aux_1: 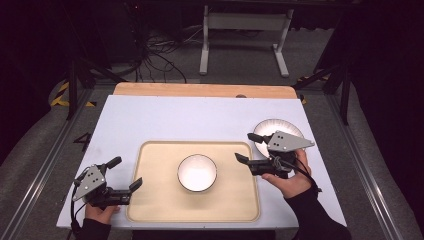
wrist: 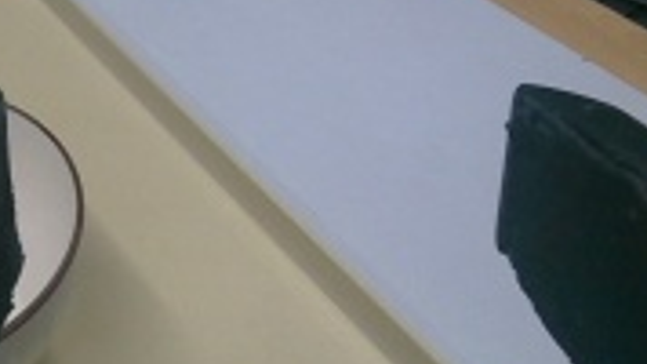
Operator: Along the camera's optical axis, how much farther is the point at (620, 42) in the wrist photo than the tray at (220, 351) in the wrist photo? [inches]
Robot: 9.3
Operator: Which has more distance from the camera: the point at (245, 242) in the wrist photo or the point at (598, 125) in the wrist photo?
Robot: point at (245, 242) in the wrist photo
